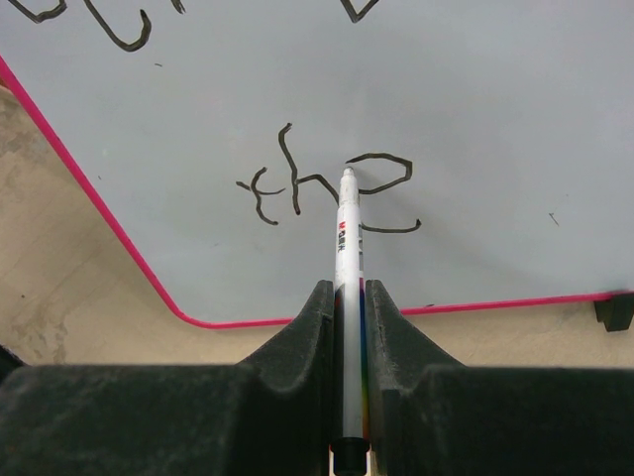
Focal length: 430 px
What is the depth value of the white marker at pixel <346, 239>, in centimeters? roughly 16.4 centimeters
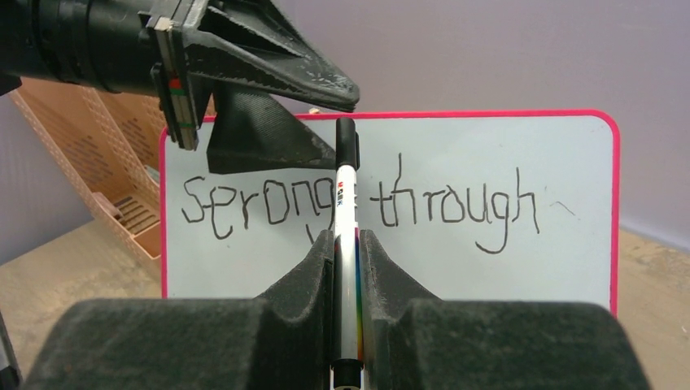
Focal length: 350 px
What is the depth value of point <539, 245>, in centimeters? roughly 30.8 centimeters
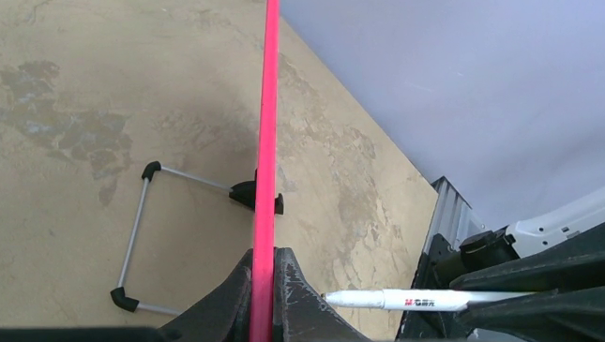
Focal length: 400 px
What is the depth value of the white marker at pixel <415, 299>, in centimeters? roughly 19.2 centimeters
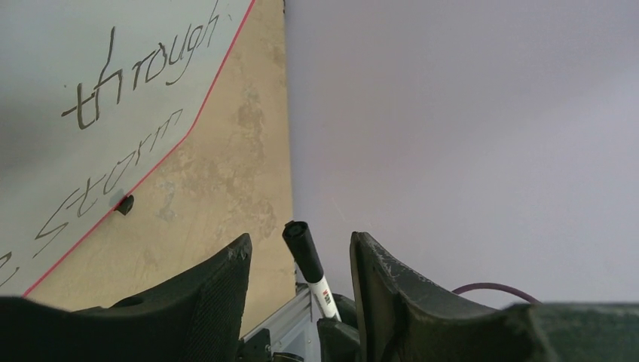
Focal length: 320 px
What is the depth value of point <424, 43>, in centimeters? roughly 67.4 centimeters
